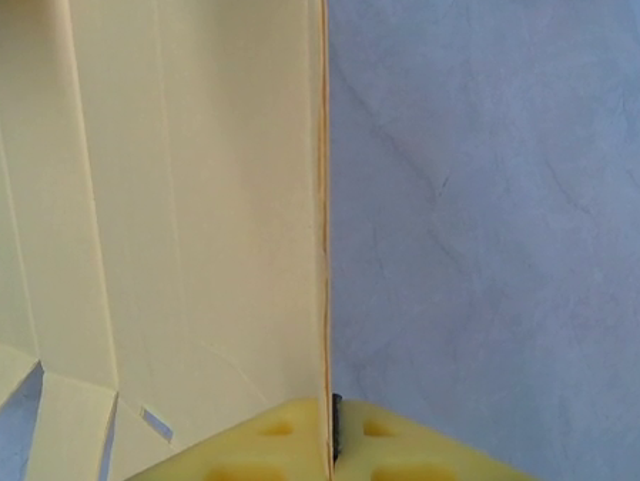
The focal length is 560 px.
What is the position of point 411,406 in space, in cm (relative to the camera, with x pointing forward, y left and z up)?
(37.0, -6.0, -10.8)

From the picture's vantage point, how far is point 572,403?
1.356 feet

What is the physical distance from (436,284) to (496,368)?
7.3 centimetres

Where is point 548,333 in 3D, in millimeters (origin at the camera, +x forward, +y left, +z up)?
(421, -172, -70)

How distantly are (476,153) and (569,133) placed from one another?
104mm

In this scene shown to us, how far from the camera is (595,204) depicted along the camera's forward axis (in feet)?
1.54

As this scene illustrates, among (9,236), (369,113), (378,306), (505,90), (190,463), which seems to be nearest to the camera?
(190,463)

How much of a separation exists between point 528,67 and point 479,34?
0.173 feet

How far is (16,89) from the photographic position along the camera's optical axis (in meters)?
0.17

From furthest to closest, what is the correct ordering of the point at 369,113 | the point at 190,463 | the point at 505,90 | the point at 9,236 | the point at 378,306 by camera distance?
the point at 505,90, the point at 369,113, the point at 378,306, the point at 9,236, the point at 190,463

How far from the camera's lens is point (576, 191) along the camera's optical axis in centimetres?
46.7

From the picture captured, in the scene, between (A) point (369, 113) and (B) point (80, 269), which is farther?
(A) point (369, 113)

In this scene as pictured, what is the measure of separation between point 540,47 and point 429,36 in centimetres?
11.6

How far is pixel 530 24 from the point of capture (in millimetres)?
499

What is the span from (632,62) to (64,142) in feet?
1.80

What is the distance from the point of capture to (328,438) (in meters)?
0.07

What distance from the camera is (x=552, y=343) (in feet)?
1.38

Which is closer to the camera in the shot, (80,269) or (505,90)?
(80,269)

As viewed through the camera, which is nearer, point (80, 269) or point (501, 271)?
point (80, 269)

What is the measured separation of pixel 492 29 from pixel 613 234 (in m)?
0.20

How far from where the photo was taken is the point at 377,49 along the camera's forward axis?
1.418 ft

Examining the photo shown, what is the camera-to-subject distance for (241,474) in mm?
71

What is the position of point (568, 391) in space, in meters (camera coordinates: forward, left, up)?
(0.415, -0.184, -0.112)
